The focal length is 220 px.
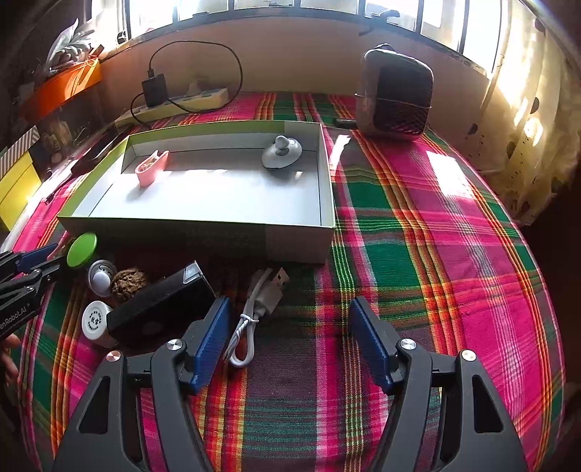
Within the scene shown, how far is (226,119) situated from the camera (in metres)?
0.300

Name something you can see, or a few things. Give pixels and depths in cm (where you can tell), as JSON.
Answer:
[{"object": "green-lidded jar", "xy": [82, 245]}, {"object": "grey knob", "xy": [281, 153], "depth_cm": 19.3}, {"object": "white bottle", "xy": [95, 321]}, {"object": "white USB cable", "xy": [254, 312]}, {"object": "black box", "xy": [160, 309], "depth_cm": 9.6}, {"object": "small pink clip", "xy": [151, 169], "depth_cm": 18.8}]

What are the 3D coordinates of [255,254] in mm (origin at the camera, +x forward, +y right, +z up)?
(136, -20, -7)

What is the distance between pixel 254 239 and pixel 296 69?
46.5 cm

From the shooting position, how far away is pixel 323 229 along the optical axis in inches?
4.57

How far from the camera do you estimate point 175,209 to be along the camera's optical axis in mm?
173

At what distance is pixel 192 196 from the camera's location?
18.2 centimetres

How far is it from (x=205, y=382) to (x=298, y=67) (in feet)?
1.784

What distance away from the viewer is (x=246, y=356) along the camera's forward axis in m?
0.106

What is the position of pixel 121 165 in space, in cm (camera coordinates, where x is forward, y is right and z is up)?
(20.7, -20.7, 9.8)

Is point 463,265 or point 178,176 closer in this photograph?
point 463,265

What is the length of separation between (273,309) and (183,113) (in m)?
0.408

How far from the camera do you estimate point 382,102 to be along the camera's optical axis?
0.734 feet

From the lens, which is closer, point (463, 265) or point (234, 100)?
point (463, 265)

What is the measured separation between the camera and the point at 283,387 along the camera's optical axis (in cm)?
9.8

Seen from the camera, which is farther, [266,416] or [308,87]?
[308,87]

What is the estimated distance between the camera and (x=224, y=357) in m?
0.106

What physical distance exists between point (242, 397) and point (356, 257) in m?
0.113
